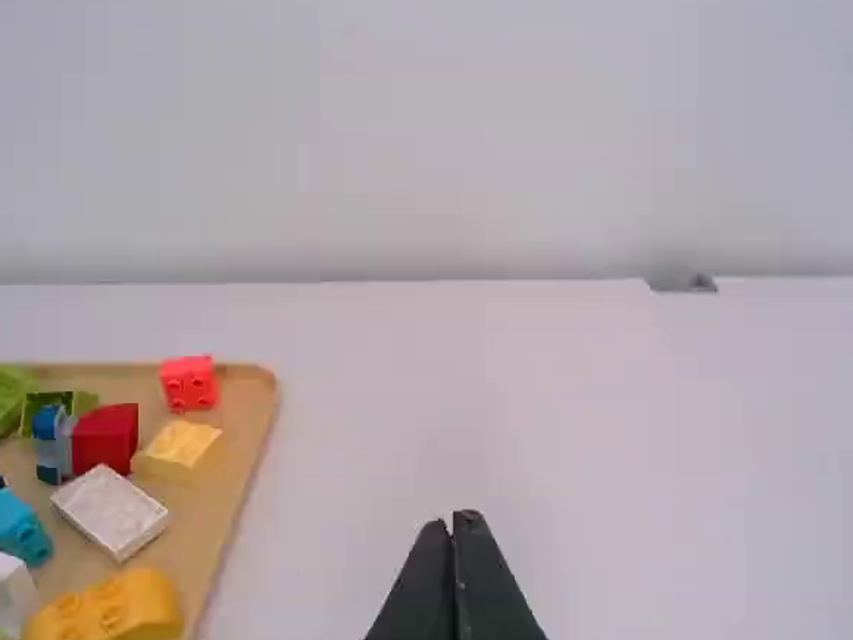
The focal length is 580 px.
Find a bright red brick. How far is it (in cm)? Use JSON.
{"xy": [188, 383], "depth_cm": 38.6}
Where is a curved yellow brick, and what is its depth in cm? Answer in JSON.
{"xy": [141, 606], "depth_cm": 25.5}
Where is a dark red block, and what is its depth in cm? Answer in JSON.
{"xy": [106, 436], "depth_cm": 32.8}
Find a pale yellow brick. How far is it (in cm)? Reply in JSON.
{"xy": [180, 448], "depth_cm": 33.8}
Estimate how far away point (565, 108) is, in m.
0.52
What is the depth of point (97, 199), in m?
0.54
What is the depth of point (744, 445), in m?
0.38
